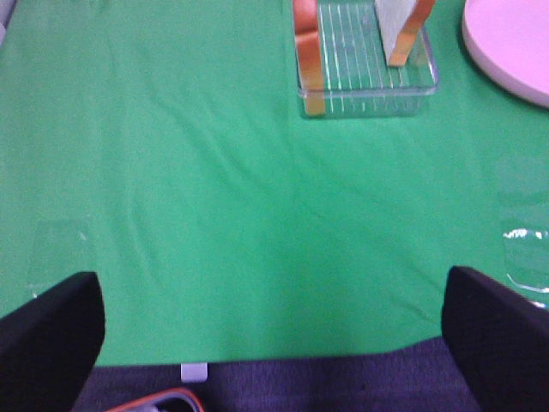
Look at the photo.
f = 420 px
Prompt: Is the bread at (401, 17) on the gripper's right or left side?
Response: Right.

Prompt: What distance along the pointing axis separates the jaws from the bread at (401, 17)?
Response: 13.7 inches.

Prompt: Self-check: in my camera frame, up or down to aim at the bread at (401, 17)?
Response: Up.

